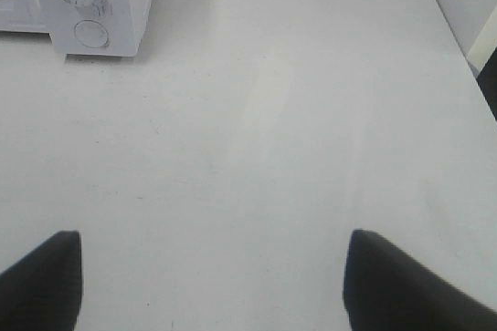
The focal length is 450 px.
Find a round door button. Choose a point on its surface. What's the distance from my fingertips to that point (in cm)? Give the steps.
Where the fingertips would meet: at (216, 263), depth ≈ 12.0 cm
Round door button: at (90, 32), depth ≈ 49.1 cm
Forward = object depth - fingertip depth = 49.1 - 12.0 = 37.1 cm
Right of the fingertips ≈ -13.4 cm
Down from the fingertips ≈ -15.2 cm
Straight-line distance = sqrt(forward^2 + right^2 + down^2) = sqrt(37.1^2 + (-13.4)^2 + (-15.2)^2) = 42.3 cm
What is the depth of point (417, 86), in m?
0.523
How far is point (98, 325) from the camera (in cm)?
34.3
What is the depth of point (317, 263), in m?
0.377
